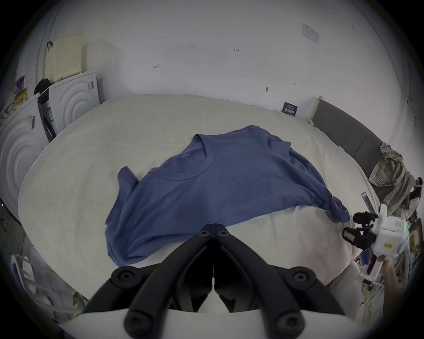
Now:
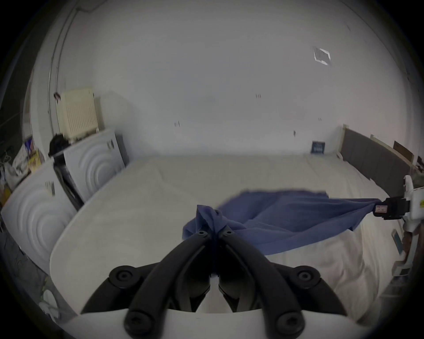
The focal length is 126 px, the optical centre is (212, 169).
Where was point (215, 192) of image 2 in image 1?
[177, 109]
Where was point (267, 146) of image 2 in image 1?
[238, 96]
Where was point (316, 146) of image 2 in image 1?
[288, 108]
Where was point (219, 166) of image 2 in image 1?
[187, 99]
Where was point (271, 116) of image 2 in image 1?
[245, 70]
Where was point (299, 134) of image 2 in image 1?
[271, 91]
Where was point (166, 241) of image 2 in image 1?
[122, 133]
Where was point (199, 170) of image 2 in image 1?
[167, 99]
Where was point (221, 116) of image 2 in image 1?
[197, 62]
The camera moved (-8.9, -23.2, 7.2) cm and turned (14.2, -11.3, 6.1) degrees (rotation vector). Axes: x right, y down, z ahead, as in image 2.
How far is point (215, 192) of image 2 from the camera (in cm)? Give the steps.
Same point in image 1: (177, 109)
Lens distortion: too large to triangulate
Depth by eye ≈ 55.4 cm
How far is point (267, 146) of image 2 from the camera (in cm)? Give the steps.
Same point in image 1: (238, 96)
Lens distortion: too large to triangulate
Depth by eye ≈ 96.7 cm
